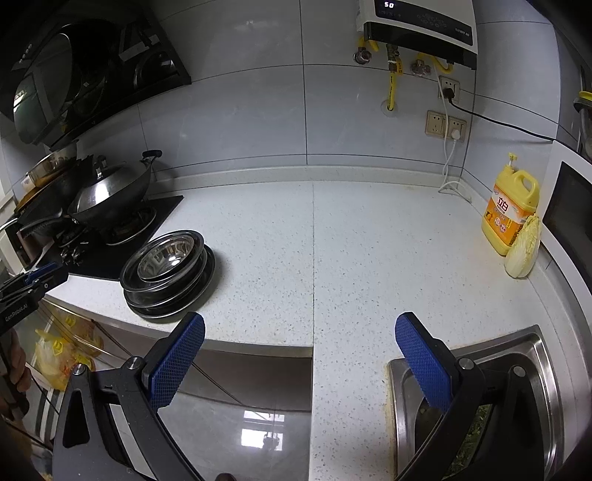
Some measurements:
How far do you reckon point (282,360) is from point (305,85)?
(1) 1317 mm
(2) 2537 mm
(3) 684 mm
(3)
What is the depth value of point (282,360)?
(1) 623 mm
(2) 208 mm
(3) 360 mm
(3)
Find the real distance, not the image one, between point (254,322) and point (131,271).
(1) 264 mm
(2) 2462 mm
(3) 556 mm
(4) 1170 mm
(1)
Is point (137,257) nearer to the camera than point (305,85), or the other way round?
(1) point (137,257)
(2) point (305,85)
(1)
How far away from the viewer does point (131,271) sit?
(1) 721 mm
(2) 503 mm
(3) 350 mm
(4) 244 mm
(3)
